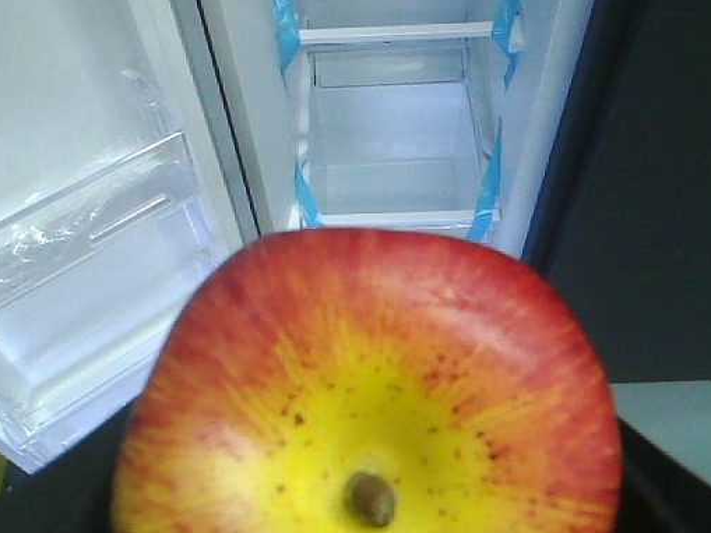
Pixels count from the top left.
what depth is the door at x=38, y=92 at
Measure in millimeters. 556
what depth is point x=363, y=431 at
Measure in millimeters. 86
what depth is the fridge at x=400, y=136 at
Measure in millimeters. 1308
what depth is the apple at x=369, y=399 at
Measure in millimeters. 87
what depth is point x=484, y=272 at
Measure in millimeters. 93
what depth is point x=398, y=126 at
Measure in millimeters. 1288
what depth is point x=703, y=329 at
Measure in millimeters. 1067
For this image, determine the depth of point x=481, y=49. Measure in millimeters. 1116
